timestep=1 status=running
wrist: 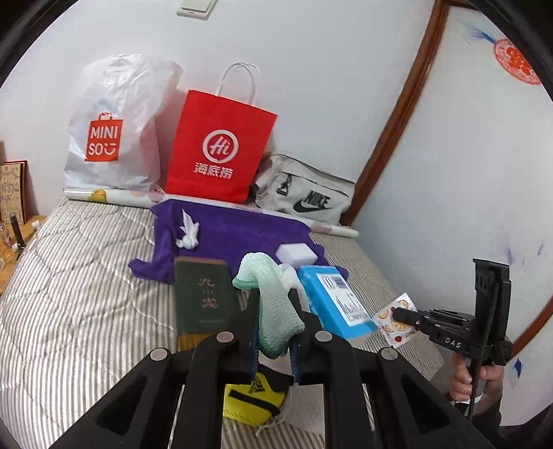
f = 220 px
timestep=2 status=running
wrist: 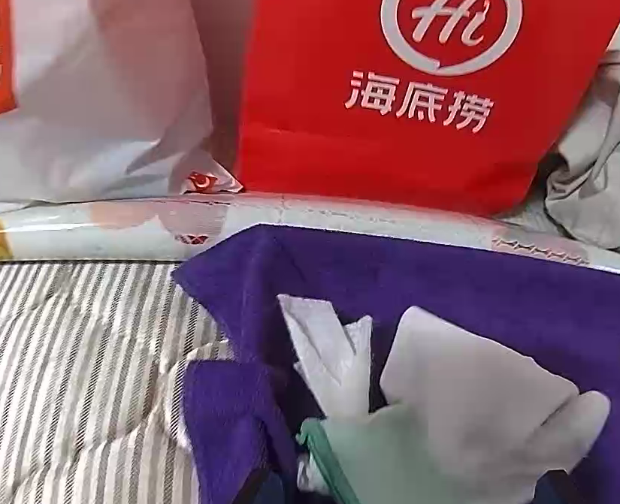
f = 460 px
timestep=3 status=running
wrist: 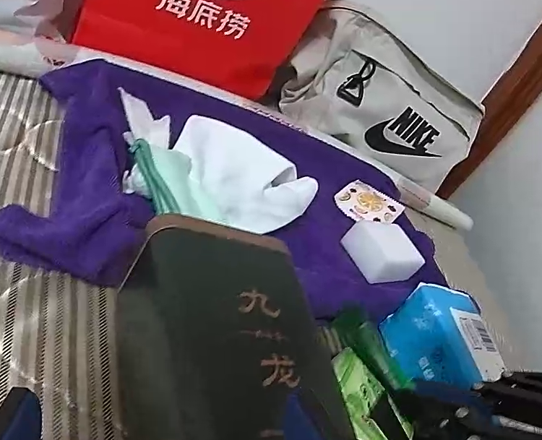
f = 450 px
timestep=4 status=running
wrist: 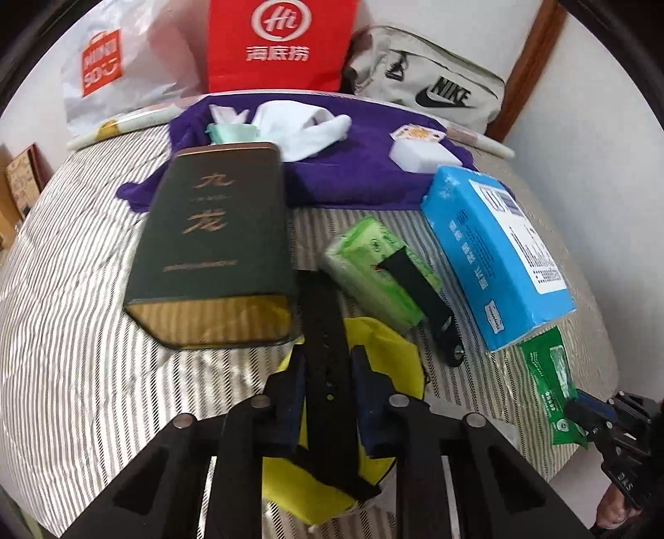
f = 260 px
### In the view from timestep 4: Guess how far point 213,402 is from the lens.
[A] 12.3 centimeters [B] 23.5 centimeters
[A] 12.3 centimeters

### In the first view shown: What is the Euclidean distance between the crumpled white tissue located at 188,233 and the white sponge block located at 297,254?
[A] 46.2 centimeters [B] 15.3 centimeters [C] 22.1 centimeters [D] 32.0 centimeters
[C] 22.1 centimeters

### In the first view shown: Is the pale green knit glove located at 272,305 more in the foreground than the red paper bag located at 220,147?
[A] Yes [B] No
[A] Yes

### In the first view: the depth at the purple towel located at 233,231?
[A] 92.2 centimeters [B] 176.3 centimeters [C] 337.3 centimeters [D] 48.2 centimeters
[D] 48.2 centimeters

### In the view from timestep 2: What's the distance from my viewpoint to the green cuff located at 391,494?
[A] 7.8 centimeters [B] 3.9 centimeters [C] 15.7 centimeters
[C] 15.7 centimeters

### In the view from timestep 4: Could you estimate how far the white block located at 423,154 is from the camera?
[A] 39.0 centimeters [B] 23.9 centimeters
[B] 23.9 centimeters

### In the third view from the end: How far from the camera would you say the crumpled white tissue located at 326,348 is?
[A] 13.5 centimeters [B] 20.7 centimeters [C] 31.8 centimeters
[B] 20.7 centimeters

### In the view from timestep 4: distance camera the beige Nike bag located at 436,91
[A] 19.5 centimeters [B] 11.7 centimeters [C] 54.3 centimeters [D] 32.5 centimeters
[D] 32.5 centimeters

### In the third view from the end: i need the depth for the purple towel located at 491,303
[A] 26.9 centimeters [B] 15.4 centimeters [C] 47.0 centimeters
[A] 26.9 centimeters

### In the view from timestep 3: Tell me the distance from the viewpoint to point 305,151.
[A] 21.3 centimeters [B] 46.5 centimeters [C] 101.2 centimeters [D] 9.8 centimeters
[B] 46.5 centimeters

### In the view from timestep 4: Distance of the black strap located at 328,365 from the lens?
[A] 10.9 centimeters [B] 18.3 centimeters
[A] 10.9 centimeters

